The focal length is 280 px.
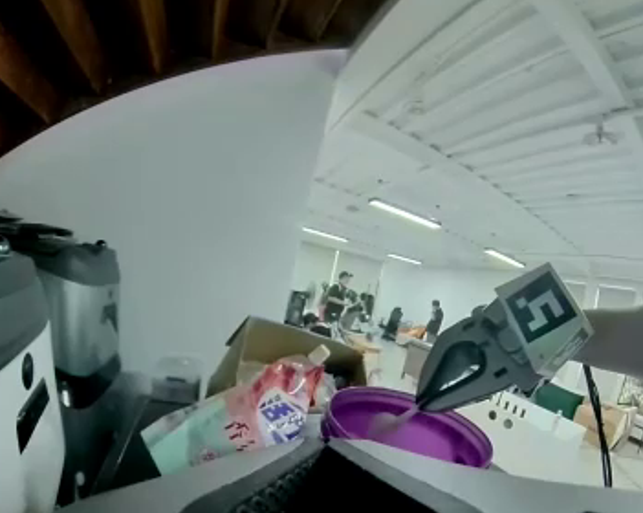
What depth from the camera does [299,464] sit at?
0.077 m

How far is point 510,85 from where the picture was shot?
58.94 inches

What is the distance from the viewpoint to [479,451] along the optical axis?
20.5cm

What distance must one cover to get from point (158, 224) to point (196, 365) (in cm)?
67.2

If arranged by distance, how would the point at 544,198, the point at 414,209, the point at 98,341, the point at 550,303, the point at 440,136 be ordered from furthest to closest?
the point at 414,209 > the point at 544,198 > the point at 440,136 > the point at 98,341 > the point at 550,303

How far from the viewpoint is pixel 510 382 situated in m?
0.228

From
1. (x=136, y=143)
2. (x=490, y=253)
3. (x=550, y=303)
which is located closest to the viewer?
(x=550, y=303)

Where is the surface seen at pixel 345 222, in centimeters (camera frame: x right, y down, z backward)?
(43.5, -62.9, -512.2)

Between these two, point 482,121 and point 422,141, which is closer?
point 482,121

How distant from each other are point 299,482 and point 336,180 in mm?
3859

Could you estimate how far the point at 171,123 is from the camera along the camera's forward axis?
1.212 meters

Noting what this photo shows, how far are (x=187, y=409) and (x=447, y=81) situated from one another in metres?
2.207

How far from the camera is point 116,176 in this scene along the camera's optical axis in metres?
1.112

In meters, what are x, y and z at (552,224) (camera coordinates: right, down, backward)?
(3.165, -0.550, -3.223)

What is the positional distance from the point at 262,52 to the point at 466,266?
18.029 feet

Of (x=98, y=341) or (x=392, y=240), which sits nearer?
(x=98, y=341)

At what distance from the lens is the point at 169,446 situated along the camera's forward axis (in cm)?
23.5

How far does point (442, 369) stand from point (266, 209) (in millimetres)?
1285

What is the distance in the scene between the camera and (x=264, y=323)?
989mm

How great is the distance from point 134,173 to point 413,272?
5.733m

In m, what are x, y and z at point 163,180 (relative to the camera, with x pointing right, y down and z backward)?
(-0.734, -0.376, -1.209)

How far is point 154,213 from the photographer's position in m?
1.190

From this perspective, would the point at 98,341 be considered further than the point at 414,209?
No
